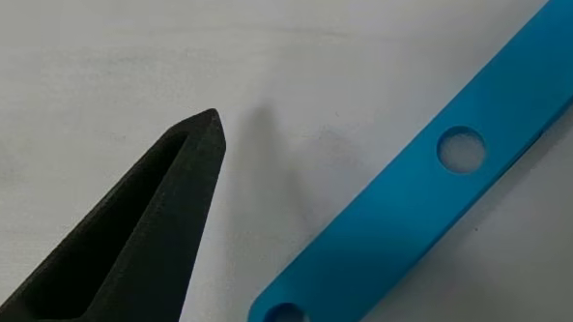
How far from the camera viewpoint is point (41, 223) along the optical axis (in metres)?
0.161

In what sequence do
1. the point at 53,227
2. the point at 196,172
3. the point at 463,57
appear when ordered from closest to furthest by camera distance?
the point at 196,172 → the point at 463,57 → the point at 53,227

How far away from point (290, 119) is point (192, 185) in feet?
0.130

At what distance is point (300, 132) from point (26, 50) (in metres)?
0.075

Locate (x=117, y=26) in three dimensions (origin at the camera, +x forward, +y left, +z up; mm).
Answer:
(166, 40, 33)

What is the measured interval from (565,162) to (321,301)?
0.194 feet

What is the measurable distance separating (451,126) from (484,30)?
0.087 feet

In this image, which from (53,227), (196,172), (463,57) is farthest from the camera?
(53,227)

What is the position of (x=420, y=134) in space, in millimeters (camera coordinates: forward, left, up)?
(130, -28, 6)

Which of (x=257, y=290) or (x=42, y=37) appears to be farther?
(x=42, y=37)

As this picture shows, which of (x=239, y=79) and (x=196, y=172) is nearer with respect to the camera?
(x=196, y=172)

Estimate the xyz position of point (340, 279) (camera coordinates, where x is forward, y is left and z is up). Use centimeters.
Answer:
(12.8, -1.1, -2.4)

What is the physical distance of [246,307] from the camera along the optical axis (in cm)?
14.1

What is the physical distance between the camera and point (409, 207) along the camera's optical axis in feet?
0.419

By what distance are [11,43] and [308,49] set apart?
0.077 meters

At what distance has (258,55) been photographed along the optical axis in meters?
0.153

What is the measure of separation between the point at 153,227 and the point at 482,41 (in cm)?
8.3

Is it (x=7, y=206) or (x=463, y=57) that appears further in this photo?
(x=7, y=206)

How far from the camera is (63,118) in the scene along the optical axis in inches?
6.49

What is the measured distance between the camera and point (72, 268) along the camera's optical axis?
3.72 inches

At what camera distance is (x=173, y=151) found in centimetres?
11.8

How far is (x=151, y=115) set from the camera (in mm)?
158

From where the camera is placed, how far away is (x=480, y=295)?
0.126 meters
